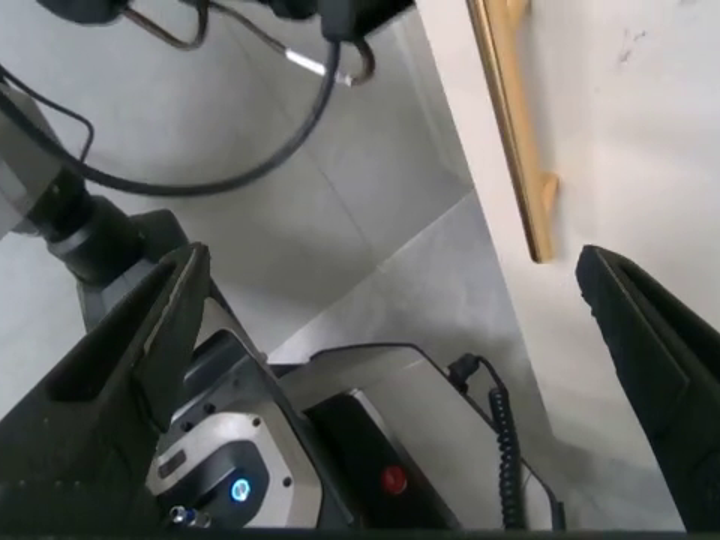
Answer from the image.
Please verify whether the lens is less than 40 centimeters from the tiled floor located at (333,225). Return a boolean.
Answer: false
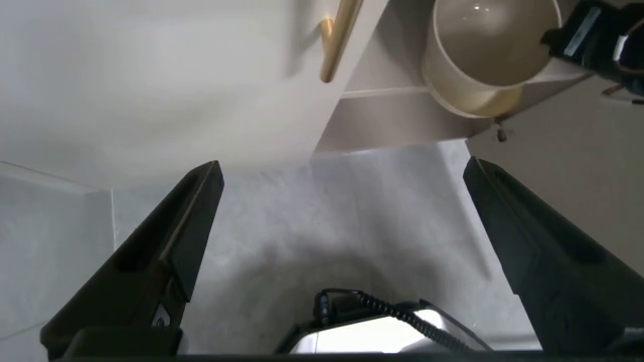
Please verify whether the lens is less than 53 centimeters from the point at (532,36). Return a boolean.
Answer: true
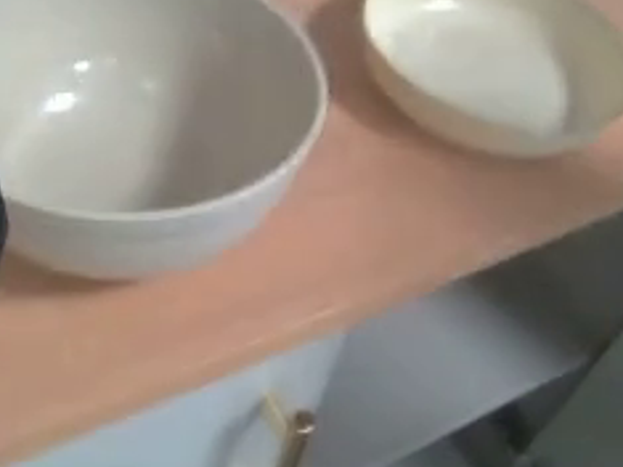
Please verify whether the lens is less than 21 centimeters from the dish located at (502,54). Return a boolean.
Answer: false
